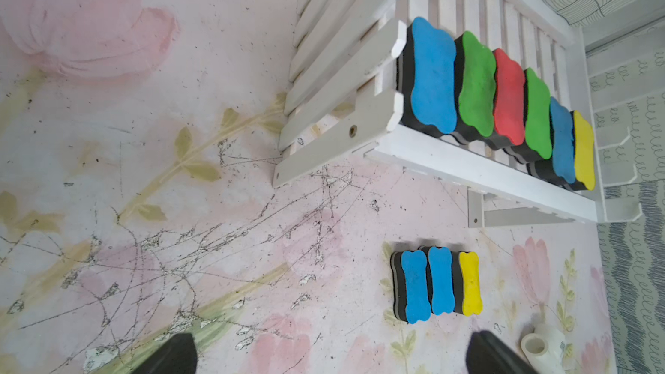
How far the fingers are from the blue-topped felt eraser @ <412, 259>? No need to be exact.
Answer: around 25 centimetres
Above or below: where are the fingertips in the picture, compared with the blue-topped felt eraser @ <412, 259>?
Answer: below
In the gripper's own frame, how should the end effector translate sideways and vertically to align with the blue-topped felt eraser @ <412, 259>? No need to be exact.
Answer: right: 9 centimetres, then down: 13 centimetres
